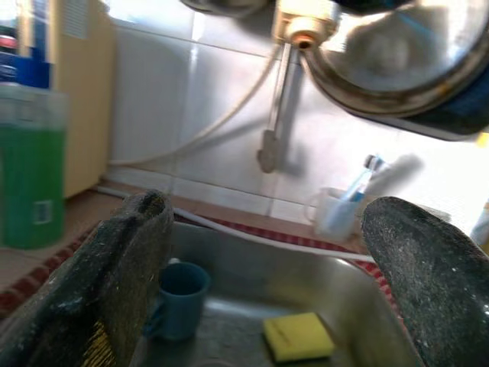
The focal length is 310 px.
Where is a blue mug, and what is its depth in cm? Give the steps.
Position in the image: (181, 299)
Opposite edges: (181, 340), (186, 261)
Size in pixels = sqrt((186 - 181)^2 + (340 - 261)^2) = 79 px
Real size: about 11.5 cm
Distance = focal length * real size / size in pixels = 310 * 11.5 / 79 = 45.1 cm
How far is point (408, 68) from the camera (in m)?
0.43
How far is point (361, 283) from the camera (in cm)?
47.1
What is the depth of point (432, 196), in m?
0.53
